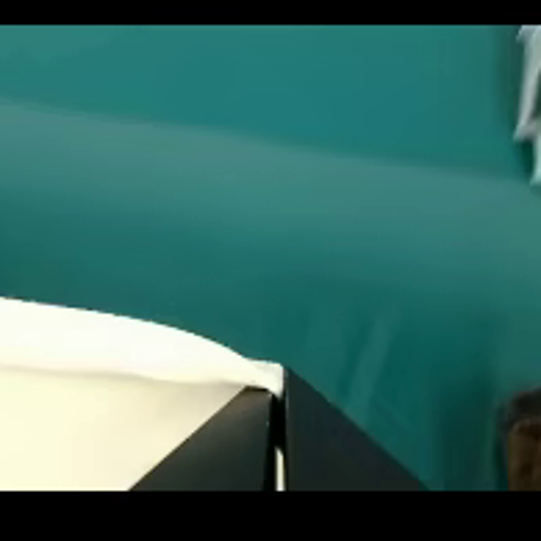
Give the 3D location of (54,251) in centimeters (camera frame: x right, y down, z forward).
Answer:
(-21.9, -2.0, 63.8)

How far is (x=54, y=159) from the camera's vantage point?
671mm

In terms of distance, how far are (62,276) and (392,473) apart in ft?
1.86

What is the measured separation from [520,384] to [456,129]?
11.23 inches

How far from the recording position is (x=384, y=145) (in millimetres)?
697

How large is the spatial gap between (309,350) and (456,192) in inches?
9.09

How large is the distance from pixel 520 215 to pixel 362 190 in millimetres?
162

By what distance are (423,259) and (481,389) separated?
0.14 metres

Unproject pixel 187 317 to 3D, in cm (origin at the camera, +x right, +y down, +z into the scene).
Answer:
(-8.3, 4.7, 62.6)

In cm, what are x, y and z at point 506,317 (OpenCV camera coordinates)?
(22.8, 4.6, 62.4)

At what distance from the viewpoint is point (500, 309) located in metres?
0.63

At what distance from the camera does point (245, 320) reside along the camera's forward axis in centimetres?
62.9

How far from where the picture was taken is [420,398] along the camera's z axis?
0.60 metres

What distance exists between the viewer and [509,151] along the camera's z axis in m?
0.70

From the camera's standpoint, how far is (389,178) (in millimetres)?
682

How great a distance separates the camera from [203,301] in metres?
0.63

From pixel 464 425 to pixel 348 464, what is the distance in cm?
51.4

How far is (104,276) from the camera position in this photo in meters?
0.63
